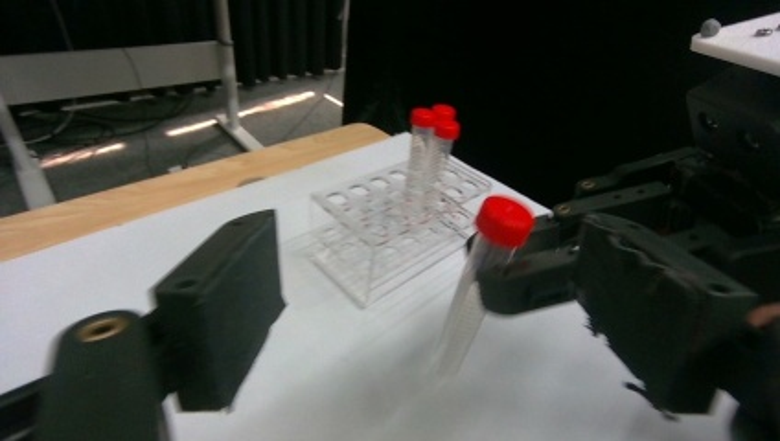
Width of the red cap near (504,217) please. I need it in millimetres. 20mm
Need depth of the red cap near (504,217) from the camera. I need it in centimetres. 15.0cm
